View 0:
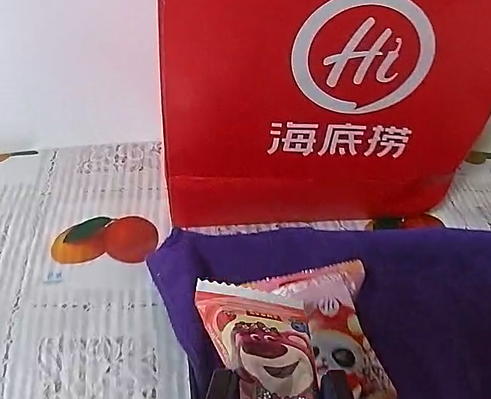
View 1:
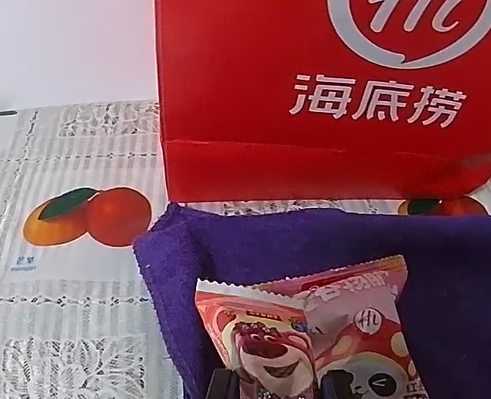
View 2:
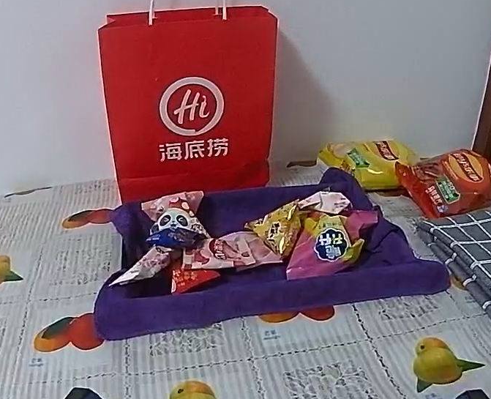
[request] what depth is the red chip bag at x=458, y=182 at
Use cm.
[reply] 64.8 cm
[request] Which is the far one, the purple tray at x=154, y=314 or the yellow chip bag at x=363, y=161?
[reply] The yellow chip bag
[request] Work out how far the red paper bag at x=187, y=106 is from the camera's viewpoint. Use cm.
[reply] 58.8 cm
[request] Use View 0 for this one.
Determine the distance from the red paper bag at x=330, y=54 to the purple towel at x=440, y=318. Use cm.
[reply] 19.2 cm
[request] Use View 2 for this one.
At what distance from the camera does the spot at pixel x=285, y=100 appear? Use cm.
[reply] 74.6 cm
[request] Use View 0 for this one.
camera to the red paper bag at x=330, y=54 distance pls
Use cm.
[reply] 24.1 cm
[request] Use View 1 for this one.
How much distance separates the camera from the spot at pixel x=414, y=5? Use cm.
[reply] 17.8 cm
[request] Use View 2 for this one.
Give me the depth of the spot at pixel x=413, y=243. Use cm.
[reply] 58.2 cm
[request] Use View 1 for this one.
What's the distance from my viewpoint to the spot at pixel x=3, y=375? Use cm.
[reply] 19.4 cm
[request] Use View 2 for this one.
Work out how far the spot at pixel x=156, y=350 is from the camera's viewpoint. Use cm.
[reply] 42.2 cm
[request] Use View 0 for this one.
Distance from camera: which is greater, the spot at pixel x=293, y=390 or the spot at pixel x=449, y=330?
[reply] The spot at pixel x=449, y=330
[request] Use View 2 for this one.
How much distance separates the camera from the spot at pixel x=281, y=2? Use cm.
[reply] 65.6 cm
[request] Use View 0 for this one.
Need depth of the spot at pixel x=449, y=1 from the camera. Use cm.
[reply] 21.6 cm
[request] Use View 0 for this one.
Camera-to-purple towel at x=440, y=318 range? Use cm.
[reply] 28.7 cm
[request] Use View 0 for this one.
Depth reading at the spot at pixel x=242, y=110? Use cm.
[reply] 26.7 cm
